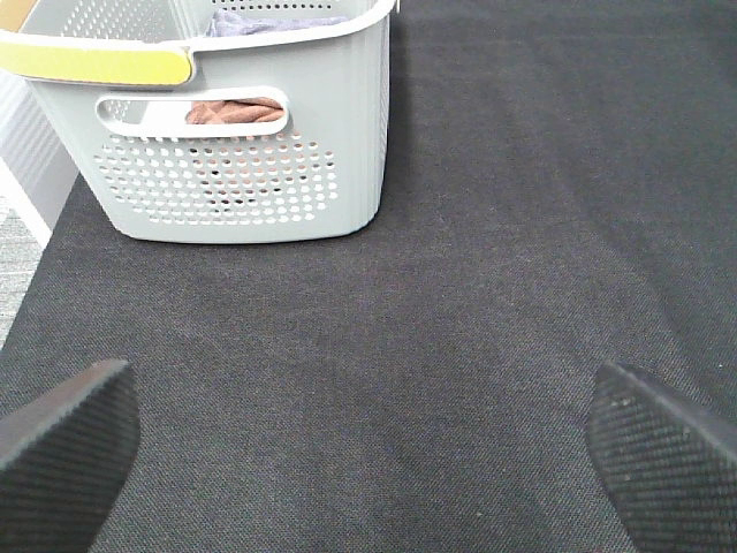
At which pixel can you see the grey perforated basket, and how far away, in centimetres?
Answer:
<242, 172>, 37.3cm
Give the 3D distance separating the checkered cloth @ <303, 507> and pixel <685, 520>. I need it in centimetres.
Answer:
Not in this picture
Find a yellow handle. Give the pixel, then the depth in centimetres.
Answer:
<104, 58>, 30.1cm
Find a brownish cloth. Give the pixel, then the depth in centimetres.
Answer:
<237, 112>, 40.3cm
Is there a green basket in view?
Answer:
No
Can you measure pixel <375, 437> to pixel <109, 318>? I need it in centimetres.
Answer:
20.7cm
